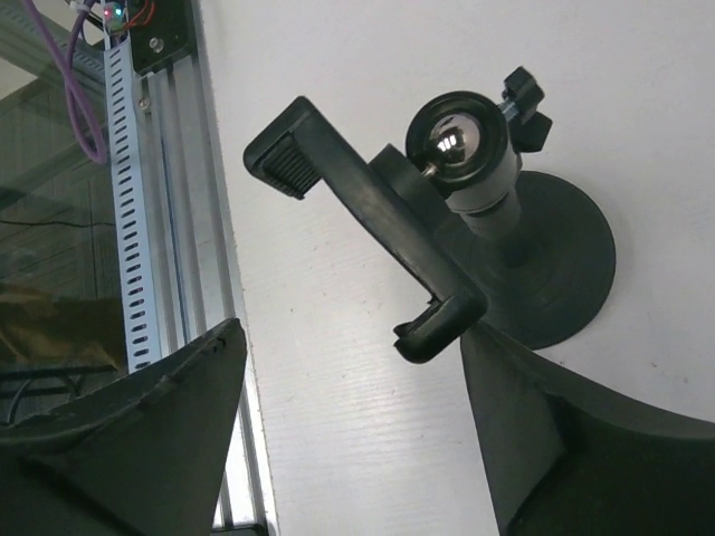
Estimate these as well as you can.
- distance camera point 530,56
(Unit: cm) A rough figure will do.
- 33 centimeters
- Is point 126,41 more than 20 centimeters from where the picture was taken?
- yes
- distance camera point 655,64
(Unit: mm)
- 300 millimeters
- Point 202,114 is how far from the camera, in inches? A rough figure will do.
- 17 inches
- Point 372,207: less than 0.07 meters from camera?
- no
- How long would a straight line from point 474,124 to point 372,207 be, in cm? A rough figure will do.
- 8 centimeters
